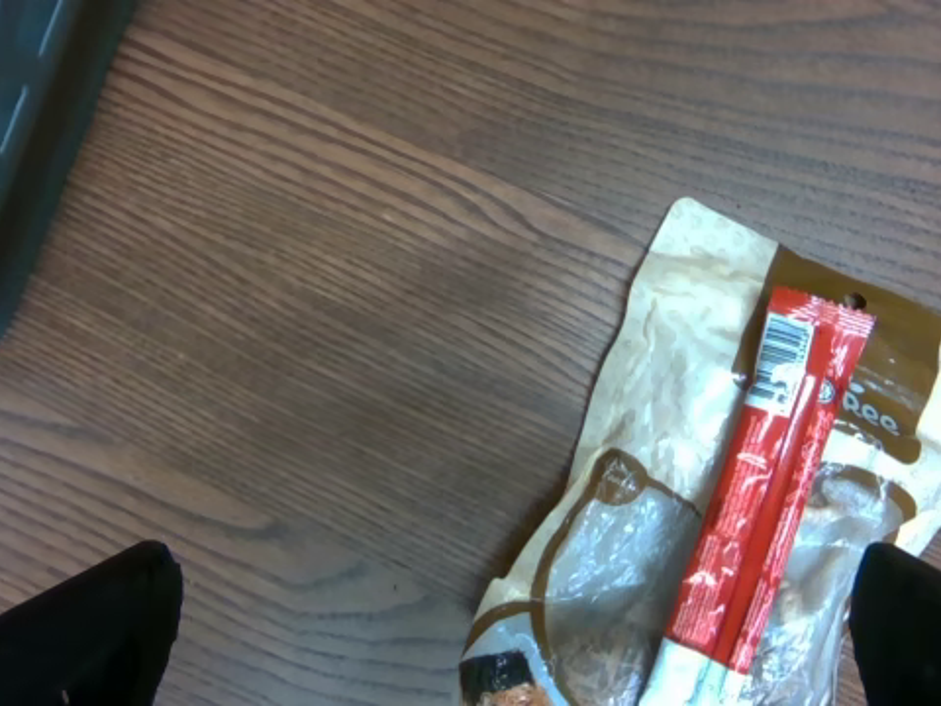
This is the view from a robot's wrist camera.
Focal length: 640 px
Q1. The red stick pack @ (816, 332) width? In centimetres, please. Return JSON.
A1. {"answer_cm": 2.7}

